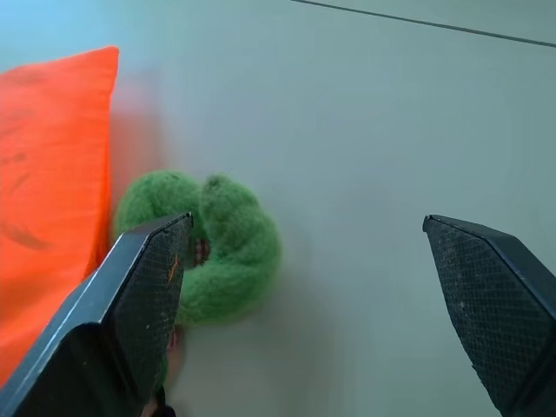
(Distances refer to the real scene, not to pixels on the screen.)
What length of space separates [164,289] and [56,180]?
0.09 m

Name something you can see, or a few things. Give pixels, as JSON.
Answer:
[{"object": "ring", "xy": [216, 251]}]

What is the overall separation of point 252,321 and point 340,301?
1.28 inches

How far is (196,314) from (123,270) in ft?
0.19

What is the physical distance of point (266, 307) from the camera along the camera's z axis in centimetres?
12.5

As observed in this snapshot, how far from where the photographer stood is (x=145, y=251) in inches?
2.76

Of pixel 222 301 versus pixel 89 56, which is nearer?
pixel 222 301

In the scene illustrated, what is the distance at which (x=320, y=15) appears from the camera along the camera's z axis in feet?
0.69

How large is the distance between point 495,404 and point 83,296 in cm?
8.2

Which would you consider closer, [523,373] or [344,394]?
[523,373]

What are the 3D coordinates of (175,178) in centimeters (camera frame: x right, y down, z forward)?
(-3.8, -1.1, 13.3)

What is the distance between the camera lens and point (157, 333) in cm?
7.3

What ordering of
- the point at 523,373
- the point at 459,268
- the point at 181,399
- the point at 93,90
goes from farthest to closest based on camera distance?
the point at 93,90 → the point at 181,399 → the point at 459,268 → the point at 523,373

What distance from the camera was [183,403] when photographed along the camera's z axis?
0.11m

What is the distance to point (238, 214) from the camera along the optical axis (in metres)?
0.12

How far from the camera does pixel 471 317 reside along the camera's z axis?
7.8 cm

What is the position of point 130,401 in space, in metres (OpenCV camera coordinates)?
(-0.028, 0.037, 0.065)

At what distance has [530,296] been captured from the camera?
6.1 centimetres
